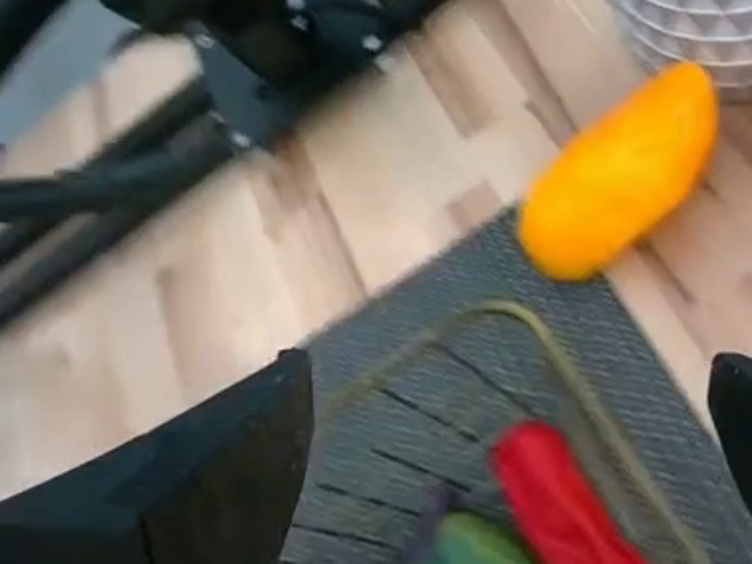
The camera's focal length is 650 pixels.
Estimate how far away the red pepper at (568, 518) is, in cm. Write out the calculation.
Real size ≈ 3.4 cm
Edge pixels: (529, 545), (600, 498)
Apparent size = sqrt((600 - 529)^2 + (545 - 498)^2) = 85 px
Distance from the camera = focal length * real size / apparent size = 650 * 3.4 / 85 = 26.0 cm
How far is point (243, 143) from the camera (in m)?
0.42
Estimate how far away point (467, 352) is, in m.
0.34
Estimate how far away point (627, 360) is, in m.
0.31
